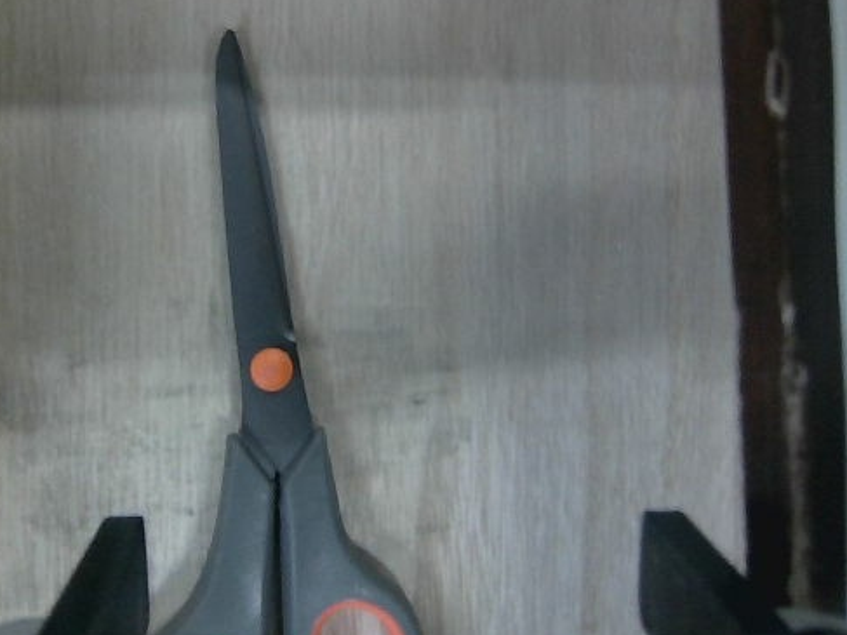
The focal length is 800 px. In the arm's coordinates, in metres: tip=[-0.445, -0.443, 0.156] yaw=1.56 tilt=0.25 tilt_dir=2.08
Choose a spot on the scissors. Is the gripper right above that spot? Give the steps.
Scissors: at (284, 569)
Where the gripper would land: (345, 483)
Gap right in the image ≈ -0.016 m
Gap up in the image ≈ -0.017 m
Image right, in the arm's axes = (cos(yaw), sin(yaw)) = (cos(1.56), sin(1.56)) = (0.011, 1.000)
Image up, in the arm's axes = (-sin(yaw), cos(yaw)) = (-1.000, 0.011)
Move = gap right · image right + gap up · image up = -0.016 · (0.011, 1.000) + (-0.017) · (-1.000, 0.011) = (0.017, -0.016) m
Target = tip + move = (-0.445, -0.443) + (0.017, -0.016) = (-0.428, -0.459) m
Distance to move = √(0.017² + (-0.016)²) = 0.023 m
Lined up (within 0.02 m)? 0.023 ≥ 0.02, so no
